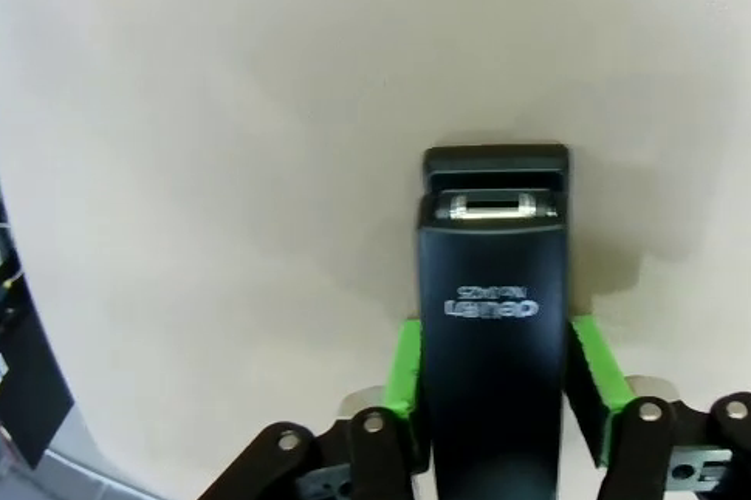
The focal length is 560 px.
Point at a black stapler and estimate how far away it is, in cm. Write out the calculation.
Position in the image: (496, 313)
Edges: (423, 340), (566, 341)
Span in pixels = √((566 − 423)² + (341 − 340)²) = 143 px
Actual span ≈ 2.7 cm
Depth = focal length × actual span ÷ span in pixels = 560 × 2.7 ÷ 143 = 10.6 cm
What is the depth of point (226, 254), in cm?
15.4
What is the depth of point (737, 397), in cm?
10.1
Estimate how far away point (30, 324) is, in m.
1.215
